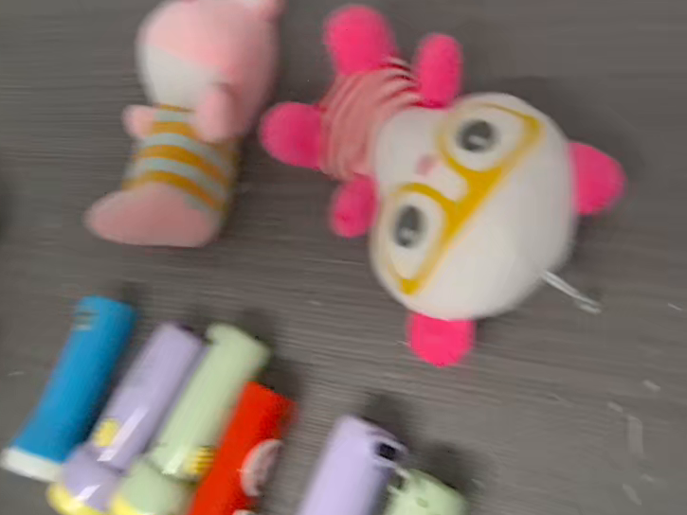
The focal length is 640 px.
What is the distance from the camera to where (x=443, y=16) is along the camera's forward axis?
457mm

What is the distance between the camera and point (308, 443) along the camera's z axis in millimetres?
404

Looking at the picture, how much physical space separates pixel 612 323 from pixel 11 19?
0.700 metres

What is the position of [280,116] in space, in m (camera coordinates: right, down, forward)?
(-0.038, -0.083, 0.394)

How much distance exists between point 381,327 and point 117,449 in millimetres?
173

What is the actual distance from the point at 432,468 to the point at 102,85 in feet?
1.485

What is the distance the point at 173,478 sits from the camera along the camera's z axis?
0.394 metres

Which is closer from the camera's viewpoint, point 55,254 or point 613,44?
point 613,44

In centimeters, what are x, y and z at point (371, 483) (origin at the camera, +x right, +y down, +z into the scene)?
(1.7, 10.9, 34.8)

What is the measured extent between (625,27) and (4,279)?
0.533 m

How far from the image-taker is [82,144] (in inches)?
23.35

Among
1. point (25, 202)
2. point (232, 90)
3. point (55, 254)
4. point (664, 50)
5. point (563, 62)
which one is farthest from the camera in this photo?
point (25, 202)

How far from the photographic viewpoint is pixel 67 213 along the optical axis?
0.571 m

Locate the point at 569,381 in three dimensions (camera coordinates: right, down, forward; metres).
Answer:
(0.124, 0.061, 0.345)

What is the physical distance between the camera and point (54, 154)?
0.607 metres

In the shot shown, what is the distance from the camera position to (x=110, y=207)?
1.443ft

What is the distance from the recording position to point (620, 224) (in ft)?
1.163

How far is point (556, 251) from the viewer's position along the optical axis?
0.309 m

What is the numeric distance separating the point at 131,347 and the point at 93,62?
0.293 meters

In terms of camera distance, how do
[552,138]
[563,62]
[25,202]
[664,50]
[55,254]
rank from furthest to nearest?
[25,202] > [55,254] > [563,62] > [664,50] > [552,138]

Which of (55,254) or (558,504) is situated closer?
(558,504)

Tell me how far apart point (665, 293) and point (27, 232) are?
0.519m

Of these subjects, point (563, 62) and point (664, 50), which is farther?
point (563, 62)
